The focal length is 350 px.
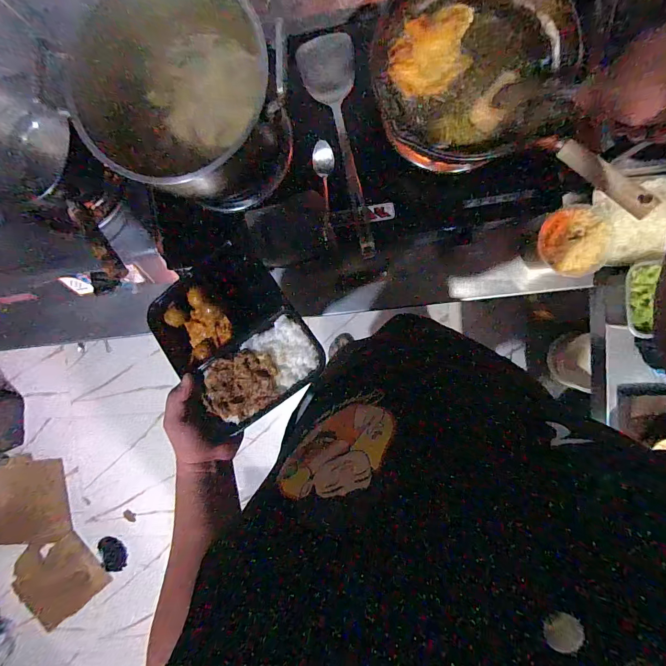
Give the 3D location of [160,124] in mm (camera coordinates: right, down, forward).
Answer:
(-258, -312, 529)

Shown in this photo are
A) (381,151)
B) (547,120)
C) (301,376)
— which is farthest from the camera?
(381,151)

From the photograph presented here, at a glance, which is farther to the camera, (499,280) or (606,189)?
(499,280)

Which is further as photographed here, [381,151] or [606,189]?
[381,151]

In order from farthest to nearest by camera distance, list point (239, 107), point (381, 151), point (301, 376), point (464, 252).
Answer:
point (464, 252) > point (381, 151) > point (239, 107) > point (301, 376)

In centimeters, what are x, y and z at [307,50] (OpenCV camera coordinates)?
(-4.2, -46.7, 58.4)

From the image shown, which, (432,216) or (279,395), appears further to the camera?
(432,216)

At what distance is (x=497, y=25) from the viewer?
526 mm

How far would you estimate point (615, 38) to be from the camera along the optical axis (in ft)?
1.554

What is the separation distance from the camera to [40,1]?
54.0 cm

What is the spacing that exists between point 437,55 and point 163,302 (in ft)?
1.798

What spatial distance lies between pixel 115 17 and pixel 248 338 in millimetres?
505

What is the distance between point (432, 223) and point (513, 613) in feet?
1.905

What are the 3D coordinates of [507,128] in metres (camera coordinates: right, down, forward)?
(0.264, -0.308, 0.534)

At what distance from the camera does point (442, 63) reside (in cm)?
53.9

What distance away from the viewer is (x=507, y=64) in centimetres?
53.1

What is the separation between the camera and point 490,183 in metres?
0.627

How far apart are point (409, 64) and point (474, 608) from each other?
2.337 feet

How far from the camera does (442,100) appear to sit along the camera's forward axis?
54.8 centimetres

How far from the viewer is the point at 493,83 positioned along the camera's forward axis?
53.7 cm

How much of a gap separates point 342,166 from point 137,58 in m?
0.341

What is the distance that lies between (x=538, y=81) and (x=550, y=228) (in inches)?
8.44

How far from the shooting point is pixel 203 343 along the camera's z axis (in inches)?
18.91
